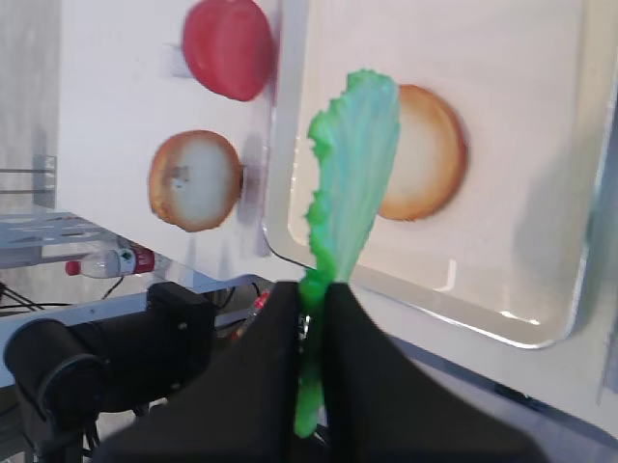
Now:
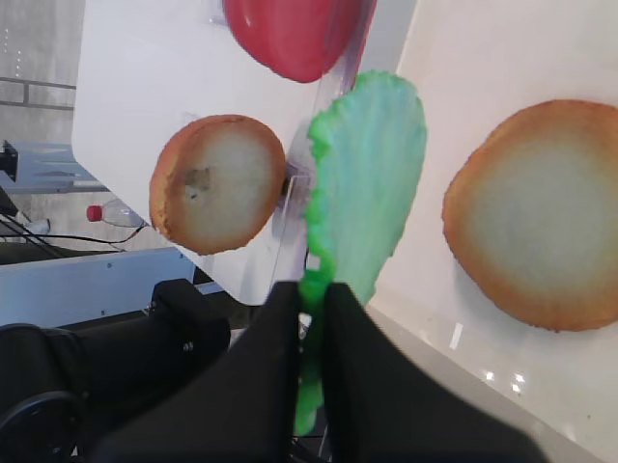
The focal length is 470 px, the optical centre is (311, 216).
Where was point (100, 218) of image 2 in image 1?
[79, 272]
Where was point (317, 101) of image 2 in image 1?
[254, 118]
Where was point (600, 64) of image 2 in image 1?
[412, 64]
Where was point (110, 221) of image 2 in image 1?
[88, 274]
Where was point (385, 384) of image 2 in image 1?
on the gripper
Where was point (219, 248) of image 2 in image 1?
[200, 227]
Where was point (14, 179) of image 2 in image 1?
out of view
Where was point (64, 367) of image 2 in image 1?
[87, 343]
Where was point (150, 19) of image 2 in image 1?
[121, 83]
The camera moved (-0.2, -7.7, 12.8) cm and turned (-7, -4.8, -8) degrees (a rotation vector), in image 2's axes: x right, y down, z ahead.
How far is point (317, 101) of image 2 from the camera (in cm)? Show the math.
Same point in image 1: (254, 118)
Lens distortion: small
Without the rotation = (254, 118) rotated by (7, 4.8, 8) degrees = (311, 53)
Parallax in y = 53 - 101 = -48 px
Pixels from centre = 53 - 216 = -163 px
Depth = (focal length · move down - pixels from centre · move ahead) / parallax = (470 · (-7.7) - (-163) · 12.8) / (-48) = (-3619 - (-2086.4)) / (-48) = -1532.6 / (-48) = 31.9 cm
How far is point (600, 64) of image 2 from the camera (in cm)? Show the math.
Same point in image 1: (412, 64)
Lens distortion: small
Without the rotation = (412, 64) rotated by (7, 4.8, 8) degrees = (486, 13)
Parallax in x = 486 - 600 = -114 px
Pixels from centre = 486 - 311 = 175 px
Depth = (focal length · move right - pixels from centre · move ahead) / parallax = (470 · (-0.2) - 175 · 12.8) / (-114) = (-94 - 2240) / (-114) = -2334 / (-114) = 20.5 cm
